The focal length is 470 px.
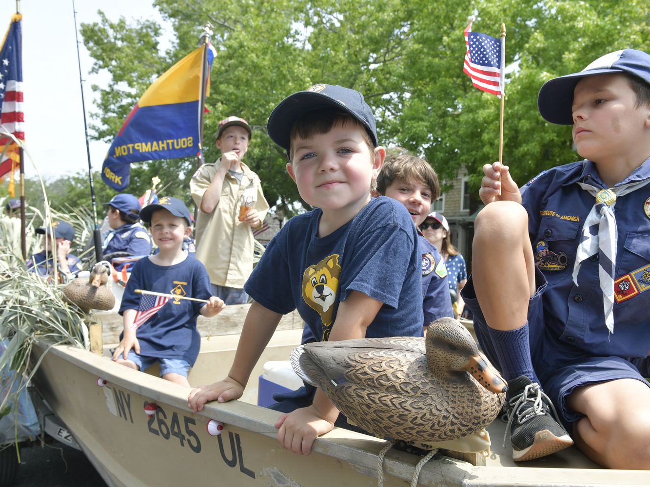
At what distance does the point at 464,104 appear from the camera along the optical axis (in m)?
11.6

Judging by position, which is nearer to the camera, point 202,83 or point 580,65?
point 202,83

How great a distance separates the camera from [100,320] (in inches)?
132

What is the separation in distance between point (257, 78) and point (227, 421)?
49.9 feet

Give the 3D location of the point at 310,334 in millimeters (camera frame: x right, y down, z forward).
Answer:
(-57, 355, 1818)

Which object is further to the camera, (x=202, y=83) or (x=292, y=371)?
(x=202, y=83)

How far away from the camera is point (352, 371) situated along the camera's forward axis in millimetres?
1045

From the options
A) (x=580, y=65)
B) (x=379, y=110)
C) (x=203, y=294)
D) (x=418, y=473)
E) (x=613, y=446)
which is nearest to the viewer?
(x=418, y=473)

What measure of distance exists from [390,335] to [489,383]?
51cm

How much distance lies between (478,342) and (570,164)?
92 cm

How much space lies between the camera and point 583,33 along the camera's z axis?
10.0 m

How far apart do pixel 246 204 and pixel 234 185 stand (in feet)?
0.74

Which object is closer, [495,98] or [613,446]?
[613,446]

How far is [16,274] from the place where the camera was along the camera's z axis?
3.14 m

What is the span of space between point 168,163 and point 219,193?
1676 cm

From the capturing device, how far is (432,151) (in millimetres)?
13068

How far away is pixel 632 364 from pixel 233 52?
16397mm

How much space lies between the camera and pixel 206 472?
169 cm

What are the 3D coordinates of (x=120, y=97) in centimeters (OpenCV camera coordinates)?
(-853, -609, 1955)

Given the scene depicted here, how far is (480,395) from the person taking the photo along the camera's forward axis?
0.99m

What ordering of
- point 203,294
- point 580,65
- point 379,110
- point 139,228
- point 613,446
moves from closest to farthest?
point 613,446
point 203,294
point 139,228
point 580,65
point 379,110

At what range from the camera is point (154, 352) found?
9.37 feet

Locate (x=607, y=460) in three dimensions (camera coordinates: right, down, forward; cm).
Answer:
(79, 61, 130)
